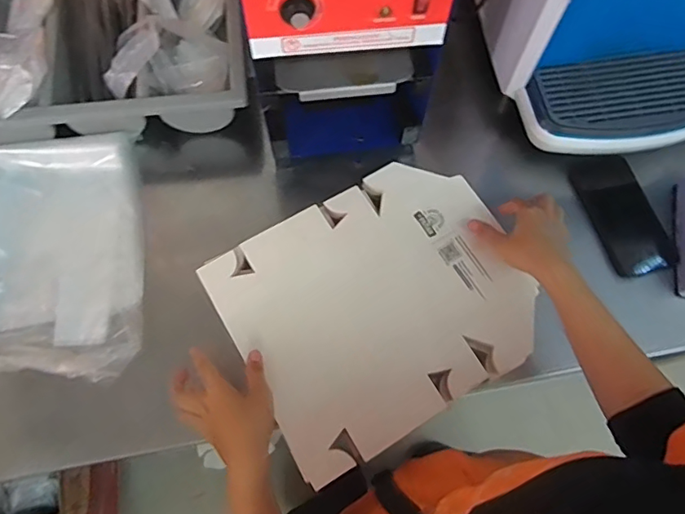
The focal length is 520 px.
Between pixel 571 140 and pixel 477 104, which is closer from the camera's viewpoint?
pixel 571 140

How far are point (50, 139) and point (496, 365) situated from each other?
0.636m

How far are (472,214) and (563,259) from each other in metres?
0.143

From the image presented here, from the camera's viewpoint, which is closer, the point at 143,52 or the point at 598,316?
the point at 598,316

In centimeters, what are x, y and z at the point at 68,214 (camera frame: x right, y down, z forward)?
(-35.0, -5.3, 67.0)

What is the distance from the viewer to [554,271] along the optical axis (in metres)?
0.529

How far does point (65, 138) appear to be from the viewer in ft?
2.310

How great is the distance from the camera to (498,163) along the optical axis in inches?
31.06

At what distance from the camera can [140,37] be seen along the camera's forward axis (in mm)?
625

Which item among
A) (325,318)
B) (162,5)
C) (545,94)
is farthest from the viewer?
(162,5)

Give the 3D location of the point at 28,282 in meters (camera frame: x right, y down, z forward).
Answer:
(-0.387, 0.032, 0.646)

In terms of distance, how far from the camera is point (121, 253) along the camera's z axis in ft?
2.179

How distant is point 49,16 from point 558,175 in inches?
28.48

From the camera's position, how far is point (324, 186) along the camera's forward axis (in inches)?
29.09

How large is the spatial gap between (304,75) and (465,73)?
361 millimetres

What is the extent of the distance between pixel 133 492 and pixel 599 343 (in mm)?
1243

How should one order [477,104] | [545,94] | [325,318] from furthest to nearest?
[477,104] > [545,94] > [325,318]

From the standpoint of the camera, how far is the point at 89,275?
0.652 meters

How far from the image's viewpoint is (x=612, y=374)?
0.498 meters

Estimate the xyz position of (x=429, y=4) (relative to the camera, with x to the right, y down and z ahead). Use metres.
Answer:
(0.082, -0.239, 0.494)

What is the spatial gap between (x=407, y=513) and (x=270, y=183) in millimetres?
510

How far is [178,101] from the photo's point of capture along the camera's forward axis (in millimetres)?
669

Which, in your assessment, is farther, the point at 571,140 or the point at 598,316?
the point at 571,140
